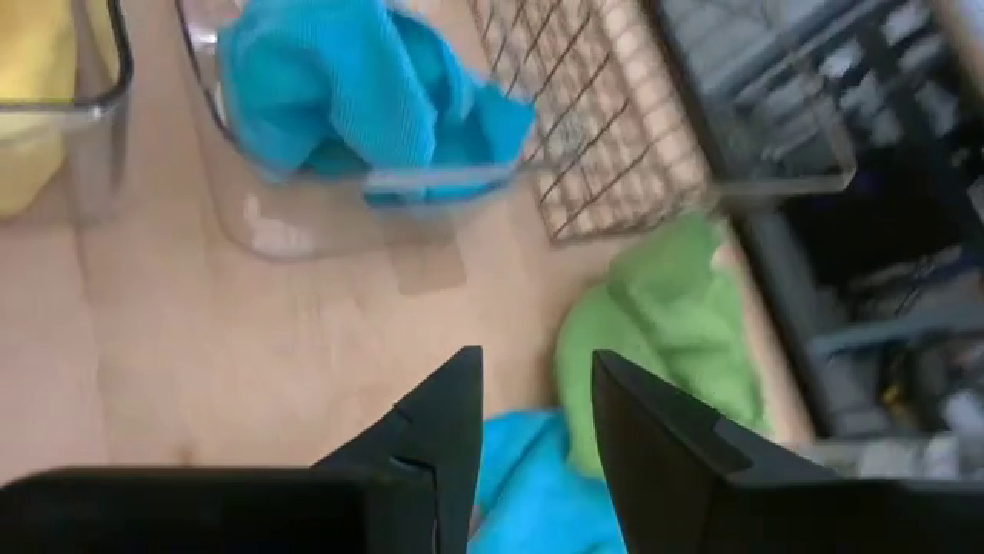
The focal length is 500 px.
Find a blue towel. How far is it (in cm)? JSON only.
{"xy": [357, 99], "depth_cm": 22.5}
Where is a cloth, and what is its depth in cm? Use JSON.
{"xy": [661, 314], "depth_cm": 30.6}
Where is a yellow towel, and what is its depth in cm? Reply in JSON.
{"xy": [25, 43], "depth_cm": 19.1}
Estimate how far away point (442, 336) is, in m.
0.290
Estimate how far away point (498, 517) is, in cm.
24.5
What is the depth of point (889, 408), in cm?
221.8
